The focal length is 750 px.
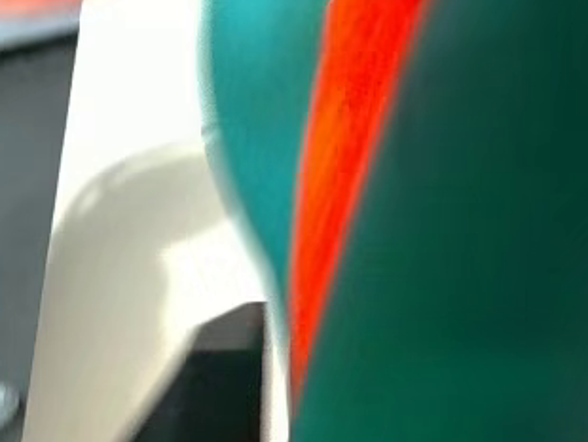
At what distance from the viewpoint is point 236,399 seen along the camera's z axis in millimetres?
72

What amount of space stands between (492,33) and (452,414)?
2.8cm

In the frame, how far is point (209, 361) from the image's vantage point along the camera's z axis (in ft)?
0.259

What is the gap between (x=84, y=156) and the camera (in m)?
0.443

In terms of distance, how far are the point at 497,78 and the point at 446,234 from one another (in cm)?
1.1

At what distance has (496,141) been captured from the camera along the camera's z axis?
5.1 cm

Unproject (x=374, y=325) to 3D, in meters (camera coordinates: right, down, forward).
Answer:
(0.006, 0.008, 0.057)

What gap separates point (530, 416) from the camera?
0.181 ft

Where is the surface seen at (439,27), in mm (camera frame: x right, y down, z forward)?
(10, -13, 52)

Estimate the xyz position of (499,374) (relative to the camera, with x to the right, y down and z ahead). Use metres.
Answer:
(0.015, 0.011, 0.054)

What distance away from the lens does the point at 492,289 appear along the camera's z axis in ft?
0.174

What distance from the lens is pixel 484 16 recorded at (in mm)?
50

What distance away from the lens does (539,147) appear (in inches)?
1.96

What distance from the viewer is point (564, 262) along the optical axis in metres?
0.052
